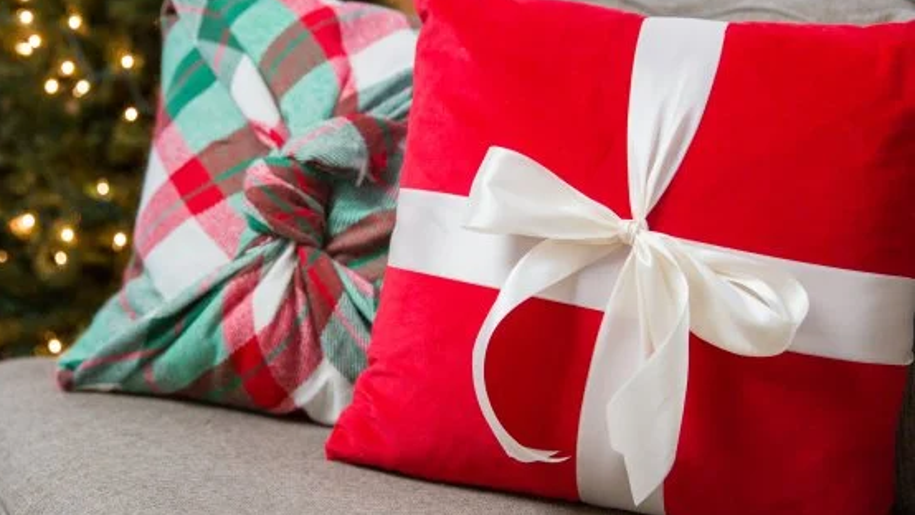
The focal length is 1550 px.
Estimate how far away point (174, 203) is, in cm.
164.1
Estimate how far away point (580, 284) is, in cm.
127.8
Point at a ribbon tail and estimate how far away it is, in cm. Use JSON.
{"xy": [656, 373], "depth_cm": 120.4}
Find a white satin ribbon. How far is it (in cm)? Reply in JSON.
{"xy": [646, 273], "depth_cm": 123.6}
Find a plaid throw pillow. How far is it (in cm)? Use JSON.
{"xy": [260, 205], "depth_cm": 151.3}
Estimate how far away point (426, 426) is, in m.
1.31
